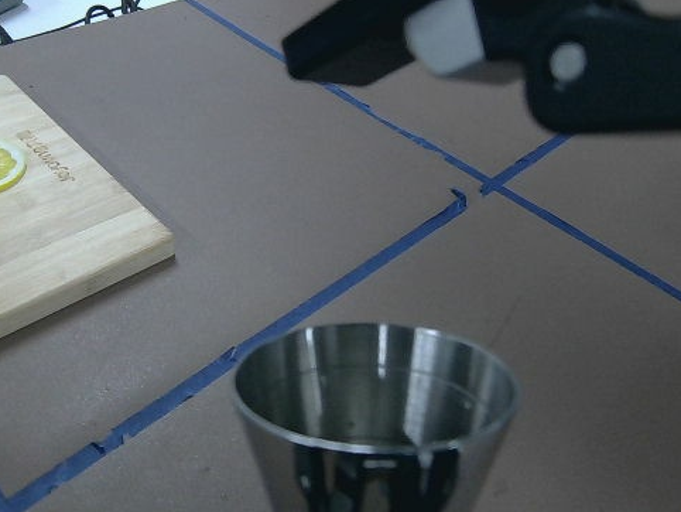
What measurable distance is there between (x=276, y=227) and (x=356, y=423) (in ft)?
0.869

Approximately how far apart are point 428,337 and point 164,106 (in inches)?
16.19

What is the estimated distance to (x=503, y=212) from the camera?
1.620 ft

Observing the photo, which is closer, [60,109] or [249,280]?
[249,280]

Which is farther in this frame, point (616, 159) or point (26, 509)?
point (616, 159)

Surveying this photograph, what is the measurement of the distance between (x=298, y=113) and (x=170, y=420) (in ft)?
1.018

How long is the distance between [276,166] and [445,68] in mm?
395

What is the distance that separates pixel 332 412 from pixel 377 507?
66 mm

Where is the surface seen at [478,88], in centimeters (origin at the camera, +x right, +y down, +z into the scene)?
(13.2, -16.0, 63.3)

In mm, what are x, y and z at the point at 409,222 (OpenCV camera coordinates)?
(49, -24, 471)

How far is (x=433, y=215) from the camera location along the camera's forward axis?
1.573ft

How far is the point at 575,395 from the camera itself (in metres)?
0.377

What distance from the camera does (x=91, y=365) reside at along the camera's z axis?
1.134 feet

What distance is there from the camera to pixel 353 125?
0.556m

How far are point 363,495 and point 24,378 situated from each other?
10.44 inches

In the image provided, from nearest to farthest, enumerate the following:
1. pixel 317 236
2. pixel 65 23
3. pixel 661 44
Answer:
pixel 661 44 < pixel 317 236 < pixel 65 23

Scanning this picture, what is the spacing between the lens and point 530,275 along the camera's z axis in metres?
0.446

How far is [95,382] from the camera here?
33.8 cm

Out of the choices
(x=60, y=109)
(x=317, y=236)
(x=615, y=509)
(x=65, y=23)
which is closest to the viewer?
(x=615, y=509)

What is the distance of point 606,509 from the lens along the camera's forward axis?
328 mm

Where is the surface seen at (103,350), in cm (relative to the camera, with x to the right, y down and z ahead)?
(-12.9, 5.1, 35.4)

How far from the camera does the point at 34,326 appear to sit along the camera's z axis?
35.9cm

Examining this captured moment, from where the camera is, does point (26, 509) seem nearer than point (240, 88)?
Yes
